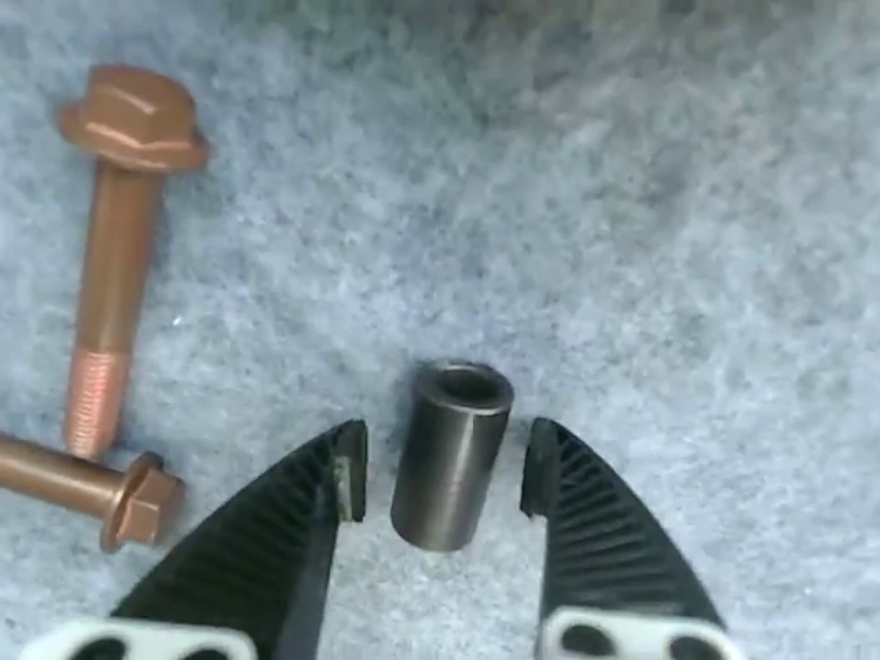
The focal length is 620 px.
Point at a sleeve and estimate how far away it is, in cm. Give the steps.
Position in the image: (451, 457)
Edges: (431, 551), (468, 362)
Span in the image = sqrt((468 - 431)**2 + (551 - 362)**2) = 193 px
Real span ~ 3.5 cm
Distance = focal length * real span / span in the image = 620 * 3.5 / 193 = 11.2 cm
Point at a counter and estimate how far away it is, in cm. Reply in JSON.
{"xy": [688, 206], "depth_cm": 10.4}
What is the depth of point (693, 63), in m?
0.09
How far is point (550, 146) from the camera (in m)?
0.10
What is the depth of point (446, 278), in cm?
11.0
